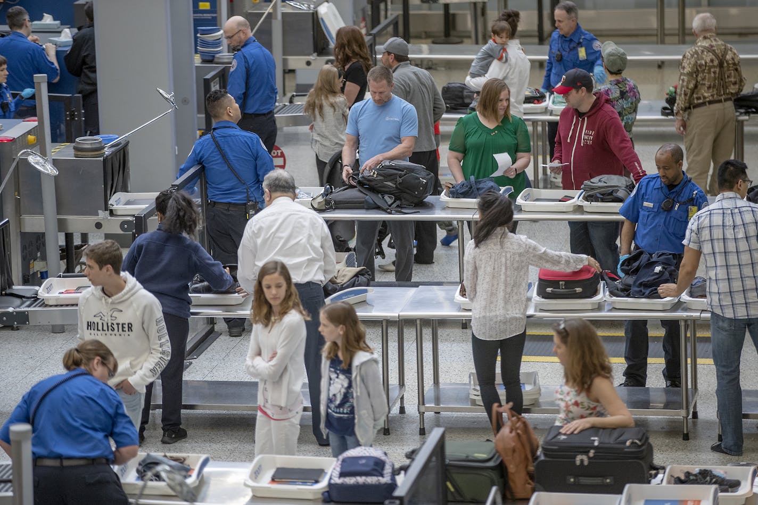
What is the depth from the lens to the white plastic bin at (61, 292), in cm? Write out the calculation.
Edges: (38, 290), (90, 286)
Real span across the line of sight ≈ 32.3 cm
Span in the image = sqrt((90 - 38)^2 + (290 - 286)^2) = 52 px
Focal length ≈ 2130 px
Depth = focal length * real span / span in the image = 2130 * 32.3 / 52 = 1323.1 cm
